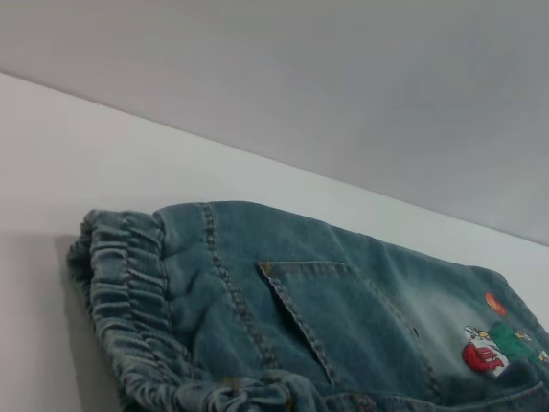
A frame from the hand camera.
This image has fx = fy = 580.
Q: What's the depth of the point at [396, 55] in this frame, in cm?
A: approx. 51.2 centimetres
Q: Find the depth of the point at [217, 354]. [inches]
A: approx. 10.9 inches
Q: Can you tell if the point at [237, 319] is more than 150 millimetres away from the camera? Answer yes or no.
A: yes
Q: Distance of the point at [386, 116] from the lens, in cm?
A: approx. 57.0 centimetres
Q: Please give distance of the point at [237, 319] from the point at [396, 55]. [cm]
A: approx. 30.2 centimetres
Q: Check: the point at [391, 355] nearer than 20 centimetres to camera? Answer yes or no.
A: no
